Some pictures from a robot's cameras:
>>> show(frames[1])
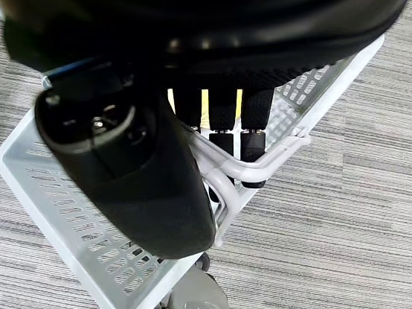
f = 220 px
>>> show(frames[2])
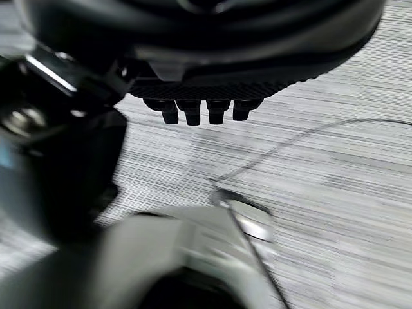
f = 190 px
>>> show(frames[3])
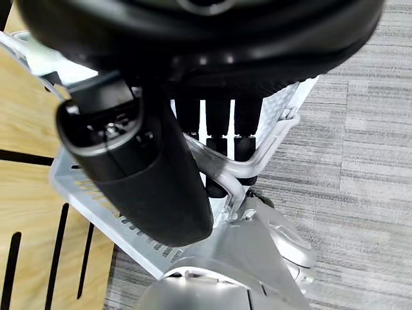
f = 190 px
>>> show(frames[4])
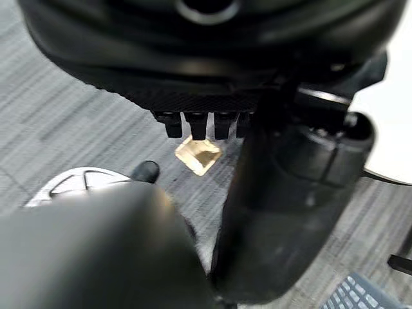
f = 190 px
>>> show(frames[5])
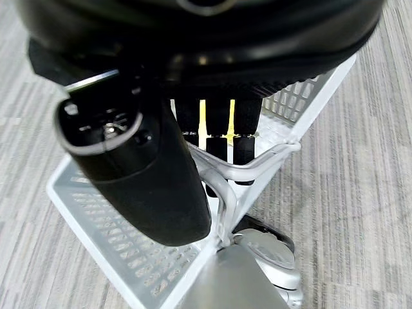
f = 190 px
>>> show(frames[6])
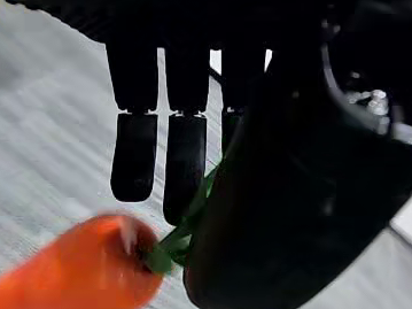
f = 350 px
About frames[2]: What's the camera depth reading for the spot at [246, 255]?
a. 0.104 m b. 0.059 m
a.
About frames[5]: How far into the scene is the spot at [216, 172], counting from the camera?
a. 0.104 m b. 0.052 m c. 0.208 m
a.
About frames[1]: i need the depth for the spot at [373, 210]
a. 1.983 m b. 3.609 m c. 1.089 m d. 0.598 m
d.
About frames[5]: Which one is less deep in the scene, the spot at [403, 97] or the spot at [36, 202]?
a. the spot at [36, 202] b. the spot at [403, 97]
b.
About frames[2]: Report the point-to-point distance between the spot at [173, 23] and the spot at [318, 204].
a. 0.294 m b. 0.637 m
b.
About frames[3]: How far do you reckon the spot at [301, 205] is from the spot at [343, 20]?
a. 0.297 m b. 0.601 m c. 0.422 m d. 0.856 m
b.
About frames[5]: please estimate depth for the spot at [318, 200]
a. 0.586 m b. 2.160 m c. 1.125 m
a.
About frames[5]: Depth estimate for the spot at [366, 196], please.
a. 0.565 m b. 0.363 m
a.
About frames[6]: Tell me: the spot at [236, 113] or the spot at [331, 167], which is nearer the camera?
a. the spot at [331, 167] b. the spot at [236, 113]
a.
